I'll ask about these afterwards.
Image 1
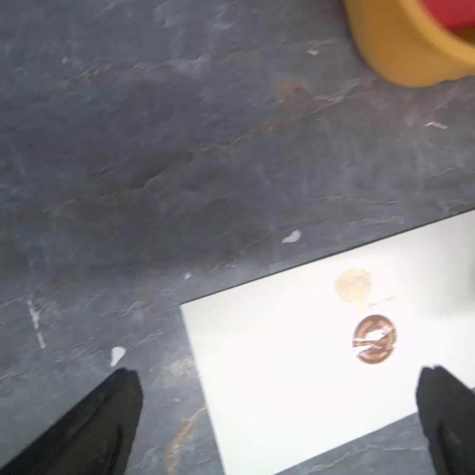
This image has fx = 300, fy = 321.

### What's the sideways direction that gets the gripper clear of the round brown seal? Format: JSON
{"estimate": "left"}

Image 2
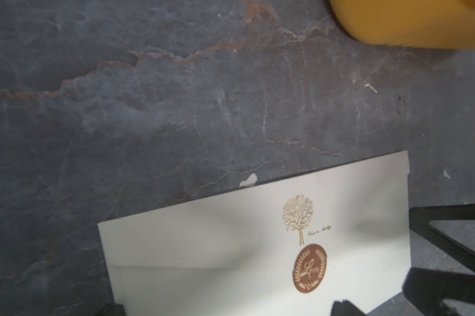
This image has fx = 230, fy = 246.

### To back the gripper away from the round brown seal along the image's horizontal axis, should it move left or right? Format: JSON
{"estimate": "left"}

